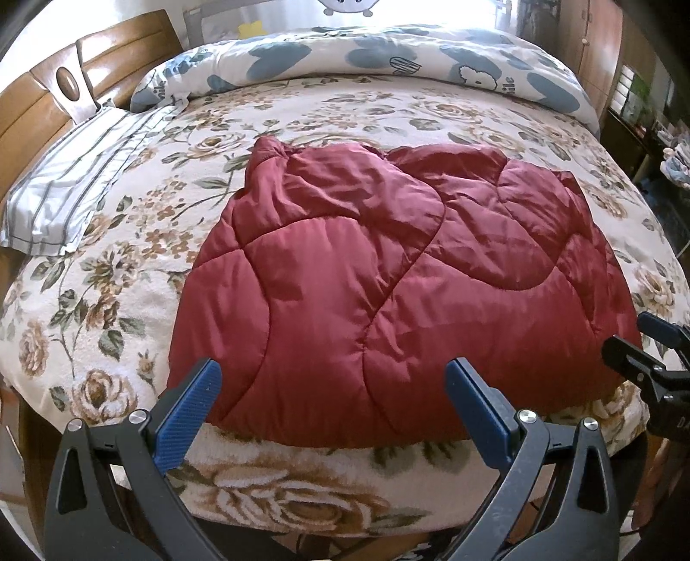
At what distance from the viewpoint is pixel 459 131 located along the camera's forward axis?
0.462 meters

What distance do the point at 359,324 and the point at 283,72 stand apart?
89.0 cm

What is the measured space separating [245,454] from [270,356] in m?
0.117

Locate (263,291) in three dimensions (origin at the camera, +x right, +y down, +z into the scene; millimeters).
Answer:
(-47, 6, 180)

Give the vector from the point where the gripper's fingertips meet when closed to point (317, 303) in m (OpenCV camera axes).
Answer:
(-0.009, -0.022, 0.037)

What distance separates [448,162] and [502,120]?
1.737 ft

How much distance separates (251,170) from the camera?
25.3 cm

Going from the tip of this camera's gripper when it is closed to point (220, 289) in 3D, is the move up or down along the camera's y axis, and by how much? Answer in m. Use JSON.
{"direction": "up", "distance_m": 0.030}

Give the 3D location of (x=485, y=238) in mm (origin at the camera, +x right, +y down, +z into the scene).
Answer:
(119, -34, 180)

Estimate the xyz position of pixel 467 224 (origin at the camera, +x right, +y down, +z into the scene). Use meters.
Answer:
(0.109, -0.047, 0.191)

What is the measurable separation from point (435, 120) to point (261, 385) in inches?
24.03

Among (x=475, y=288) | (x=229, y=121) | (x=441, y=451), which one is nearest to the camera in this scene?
(x=475, y=288)

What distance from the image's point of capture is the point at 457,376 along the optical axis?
9.4 centimetres

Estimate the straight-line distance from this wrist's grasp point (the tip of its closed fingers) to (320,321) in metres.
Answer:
0.034

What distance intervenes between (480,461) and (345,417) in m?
0.152

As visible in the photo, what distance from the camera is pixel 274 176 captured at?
0.244 m

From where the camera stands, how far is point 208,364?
10.0 cm

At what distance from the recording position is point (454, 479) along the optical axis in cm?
16.6

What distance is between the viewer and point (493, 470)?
16.3 centimetres

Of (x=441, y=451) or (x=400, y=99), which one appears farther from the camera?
(x=400, y=99)

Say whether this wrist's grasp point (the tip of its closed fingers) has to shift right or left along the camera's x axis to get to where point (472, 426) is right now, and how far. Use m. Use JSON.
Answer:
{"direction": "right", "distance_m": 0.051}

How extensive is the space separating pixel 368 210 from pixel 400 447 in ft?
0.660

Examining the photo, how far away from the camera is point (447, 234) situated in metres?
0.189

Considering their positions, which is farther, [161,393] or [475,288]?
[161,393]

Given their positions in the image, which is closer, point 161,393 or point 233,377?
point 233,377

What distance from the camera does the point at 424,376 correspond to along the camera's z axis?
5.49 inches

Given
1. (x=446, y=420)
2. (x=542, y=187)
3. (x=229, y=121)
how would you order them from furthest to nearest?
1. (x=229, y=121)
2. (x=542, y=187)
3. (x=446, y=420)
